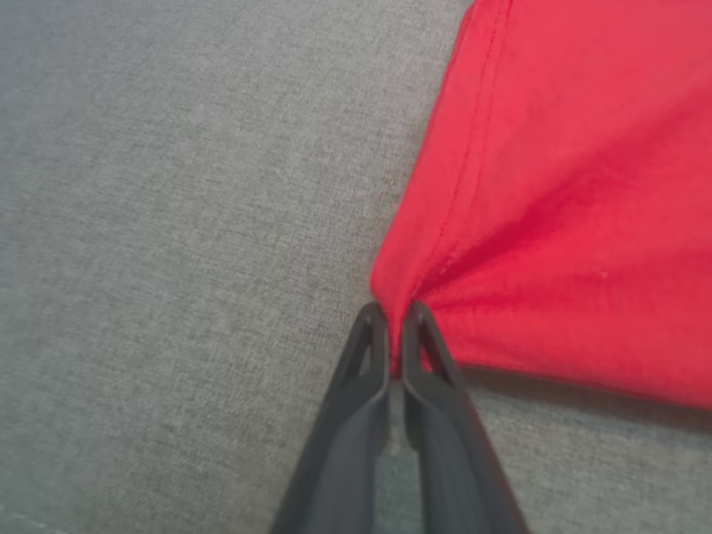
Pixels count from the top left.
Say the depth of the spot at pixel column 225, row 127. The spot at pixel column 225, row 127 sits about 0.172 m away.
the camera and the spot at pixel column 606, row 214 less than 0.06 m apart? No
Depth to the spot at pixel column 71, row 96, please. Around 0.186 m.
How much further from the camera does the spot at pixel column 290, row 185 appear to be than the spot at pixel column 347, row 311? Around 0.024 m, I think.
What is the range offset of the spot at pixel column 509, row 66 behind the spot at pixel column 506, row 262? Approximately 0.056 m.
